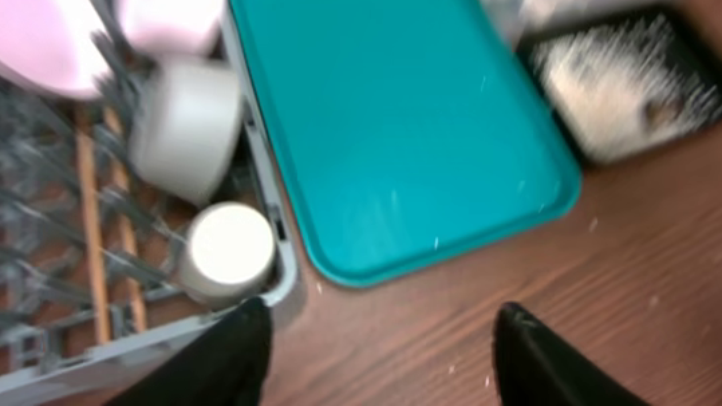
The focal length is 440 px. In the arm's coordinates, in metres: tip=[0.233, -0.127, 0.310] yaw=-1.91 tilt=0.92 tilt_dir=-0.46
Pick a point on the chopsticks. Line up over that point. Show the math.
Chopsticks: pixel (89, 232)
Where the gripper would land: (321, 363)
Error right in the picture ≈ -0.206 m
Error up in the picture ≈ 0.097 m
Picture right, in the arm's axes = (cos(yaw), sin(yaw)) = (cos(-1.91), sin(-1.91)) = (-0.333, -0.943)
Picture up, in the arm's axes = (-sin(yaw), cos(yaw)) = (0.943, -0.333)
Move = error right · picture right + error up · picture up = -0.206 · (-0.333, -0.943) + 0.097 · (0.943, -0.333) = (0.160, 0.162) m
New position = tip + move = (0.233, -0.127) + (0.160, 0.162) = (0.393, 0.035) m
Length of the move = √(0.160² + 0.162²) = 0.228 m
Lined up before moving (within 0.02 m)? 0.228 ≥ 0.02, so no
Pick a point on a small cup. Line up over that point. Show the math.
Small cup: pixel (229, 249)
Where the gripper would land: (321, 363)
Error right in the picture ≈ -0.072 m
Error up in the picture ≈ 0.068 m
Picture right, in the arm's axes = (cos(yaw), sin(yaw)) = (cos(-1.91), sin(-1.91)) = (-0.333, -0.943)
Picture up, in the arm's axes = (-sin(yaw), cos(yaw)) = (0.943, -0.333)
Move = error right · picture right + error up · picture up = -0.072 · (-0.333, -0.943) + 0.068 · (0.943, -0.333) = (0.088, 0.045) m
New position = tip + move = (0.233, -0.127) + (0.088, 0.045) = (0.321, -0.082) m
Length of the move = √(0.088² + 0.045²) = 0.099 m
Lined up before moving (within 0.02 m)? 0.099 ≥ 0.02, so no
